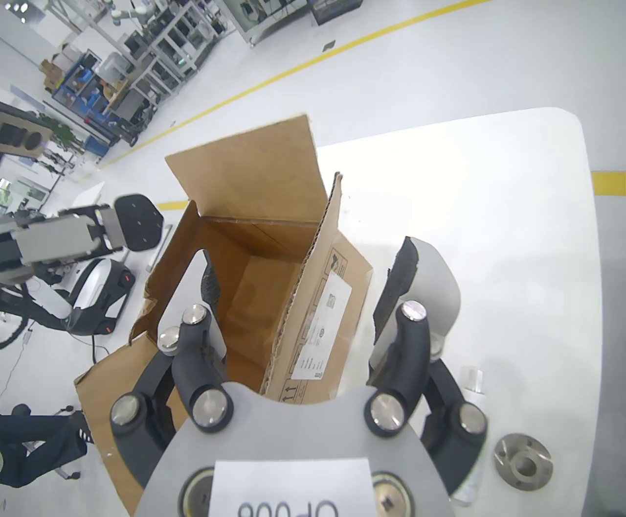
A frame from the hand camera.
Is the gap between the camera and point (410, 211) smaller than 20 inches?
yes
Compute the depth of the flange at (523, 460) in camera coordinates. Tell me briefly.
Estimated at 8.2 inches.
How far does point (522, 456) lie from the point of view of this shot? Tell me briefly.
Around 8.4 inches.
